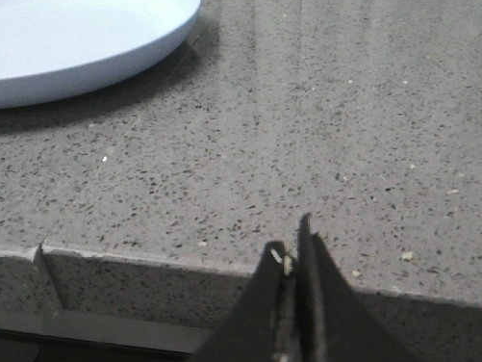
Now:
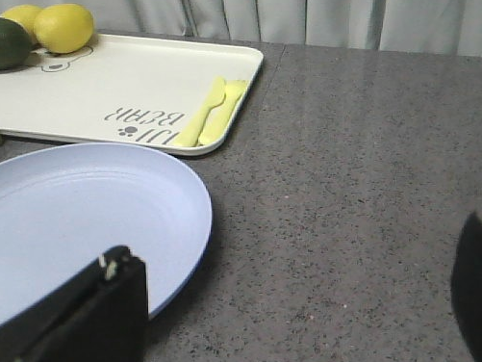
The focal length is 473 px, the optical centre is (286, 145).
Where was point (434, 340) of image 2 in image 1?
[451, 103]
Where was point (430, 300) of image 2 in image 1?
[445, 79]
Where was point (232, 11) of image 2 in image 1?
out of view
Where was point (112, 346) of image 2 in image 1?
on the gripper
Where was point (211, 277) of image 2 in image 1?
[201, 63]
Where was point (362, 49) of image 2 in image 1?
out of view
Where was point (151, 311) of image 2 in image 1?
[131, 50]
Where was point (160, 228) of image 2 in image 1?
[144, 28]
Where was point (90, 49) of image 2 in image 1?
out of view
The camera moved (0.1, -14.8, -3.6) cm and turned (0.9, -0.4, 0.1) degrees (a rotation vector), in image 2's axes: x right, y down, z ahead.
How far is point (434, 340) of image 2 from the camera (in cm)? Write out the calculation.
Match in image 1: (451, 103)
Lens distortion: small
With the camera's turn undone = (451, 103) rotated by (-0.9, 0.4, -0.1) degrees = (454, 110)
Parallax in y = 110 - 340 = -230 px
Pixels from centre = 110 - 145 = -35 px
Depth = (focal length * move down - pixels from centre * move ahead) / parallax = (473 * (-14.8) - (-35) * (-3.6)) / (-230) = (-7000.4 - 126) / (-230) = -7126.4 / (-230) = 31.0 cm
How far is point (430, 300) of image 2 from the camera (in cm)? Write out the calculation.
Match in image 1: (445, 79)
Lens distortion: small
With the camera's turn undone = (445, 79) rotated by (-0.9, 0.4, -0.1) degrees = (448, 86)
Parallax in y = 86 - 300 = -214 px
Pixels from centre = 86 - 145 = -59 px
Depth = (focal length * move down - pixels from centre * move ahead) / parallax = (473 * (-14.8) - (-59) * (-3.6)) / (-214) = (-7000.4 - 212.4) / (-214) = -7212.8 / (-214) = 33.7 cm
